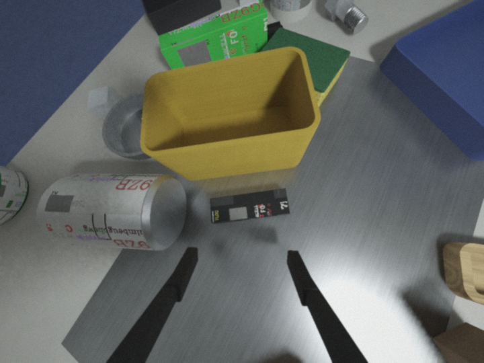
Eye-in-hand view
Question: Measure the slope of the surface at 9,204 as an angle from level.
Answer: About 90 deg

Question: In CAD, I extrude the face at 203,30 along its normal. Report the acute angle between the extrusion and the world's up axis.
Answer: About 1 deg

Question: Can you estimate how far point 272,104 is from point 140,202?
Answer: About 187 mm

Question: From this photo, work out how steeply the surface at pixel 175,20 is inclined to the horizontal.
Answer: About 90 deg

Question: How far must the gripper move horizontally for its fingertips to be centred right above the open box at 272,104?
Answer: About 132 mm

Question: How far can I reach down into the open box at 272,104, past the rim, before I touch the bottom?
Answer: About 74 mm

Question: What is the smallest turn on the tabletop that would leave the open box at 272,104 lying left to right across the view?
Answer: About 5 deg

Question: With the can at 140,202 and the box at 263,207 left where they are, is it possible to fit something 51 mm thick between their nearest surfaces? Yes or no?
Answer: No

